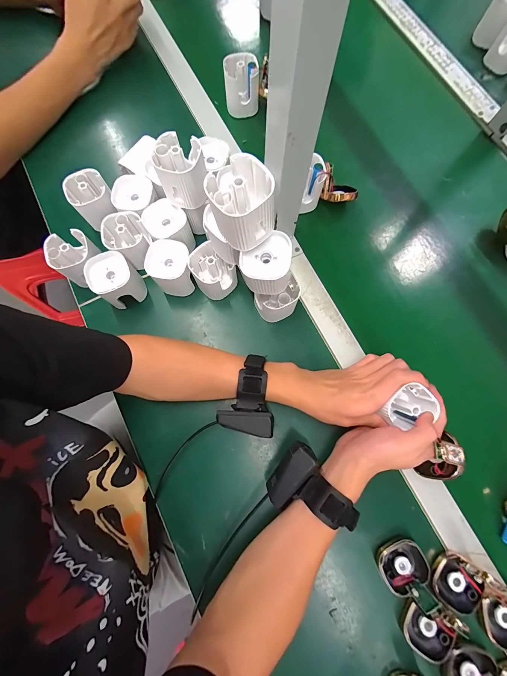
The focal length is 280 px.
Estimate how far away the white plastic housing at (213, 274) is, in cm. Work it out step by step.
Edges: (191, 252), (231, 292)
Real size ≈ 7.9 cm
Size in pixels = √((231 − 191)² + (292 − 252)²) = 57 px
Depth = focal length × real size / size in pixels = 280 × 7.9 / 57 = 38.8 cm
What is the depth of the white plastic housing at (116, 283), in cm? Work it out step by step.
Edges: (99, 253), (140, 302)
Real size ≈ 8.9 cm
Size in pixels = √((140 − 99)² + (302 − 253)²) = 64 px
Depth = focal length × real size / size in pixels = 280 × 8.9 / 64 = 38.9 cm
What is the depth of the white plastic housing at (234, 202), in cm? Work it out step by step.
Edges: (239, 152), (239, 251)
Real size ≈ 9.3 cm
Size in pixels = 251 − 152 = 99 px
Depth = focal length × real size / size in pixels = 280 × 9.3 / 99 = 26.3 cm
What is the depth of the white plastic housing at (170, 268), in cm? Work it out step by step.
Edges: (169, 239), (170, 295)
Real size ≈ 7.8 cm
Size in pixels = √((170 − 169)² + (295 − 239)²) = 56 px
Depth = focal length × real size / size in pixels = 280 × 7.8 / 56 = 39.0 cm
